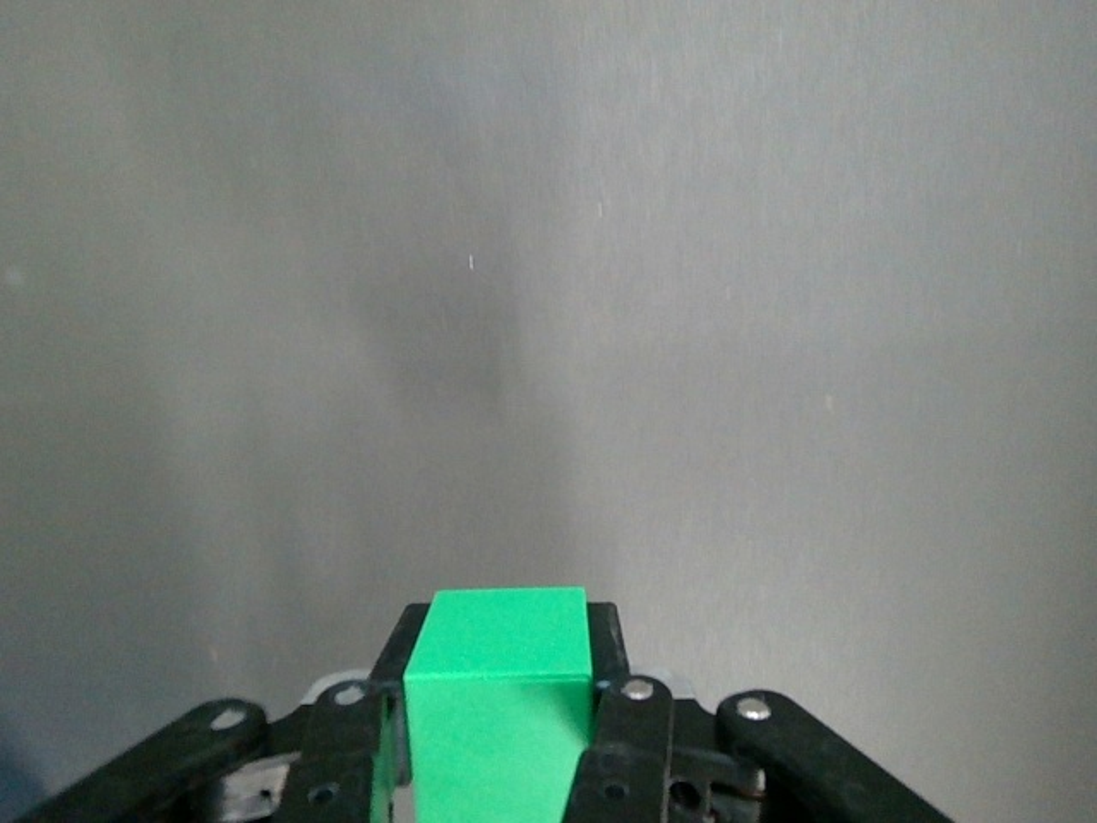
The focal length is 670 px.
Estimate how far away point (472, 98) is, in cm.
21.8
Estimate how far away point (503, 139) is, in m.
0.220
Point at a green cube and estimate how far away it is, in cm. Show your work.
Location: (497, 678)
Edges: (407, 705), (592, 705)
Apparent size = 592 - 407 = 185 px
True size ~ 3.3 cm
Distance = focal length * true size / apparent size = 670 * 3.3 / 185 = 12.0 cm
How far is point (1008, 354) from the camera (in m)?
0.234
